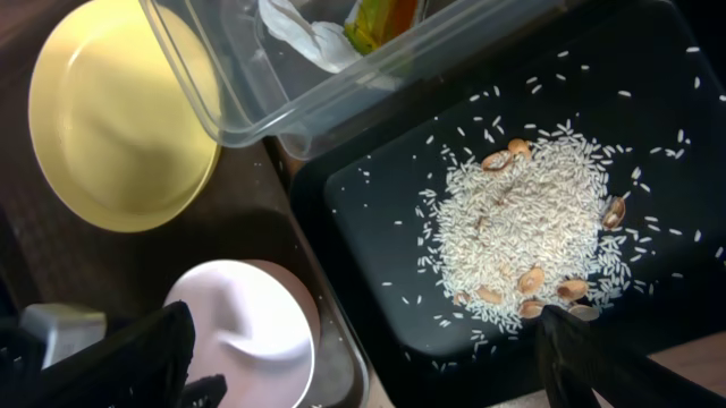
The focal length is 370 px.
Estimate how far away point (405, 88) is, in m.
0.240
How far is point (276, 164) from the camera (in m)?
0.282
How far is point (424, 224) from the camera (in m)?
0.259
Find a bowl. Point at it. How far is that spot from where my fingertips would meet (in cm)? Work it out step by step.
Where the fingertips would meet: pixel (358, 337), depth ≈ 9.5 cm
Bowl: pixel (127, 152), depth ≈ 31.2 cm
Forward = object depth - fingertip depth = 31.2 - 9.5 = 21.7 cm
Right of the fingertips ≈ -19.8 cm
Down from the fingertips ≈ -7.8 cm
Total distance = √(forward² + right² + down²) = √(21.7² + (-19.8)² + (-7.8)²) = 30.4 cm
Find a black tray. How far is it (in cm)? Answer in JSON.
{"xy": [626, 37], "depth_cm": 21.9}
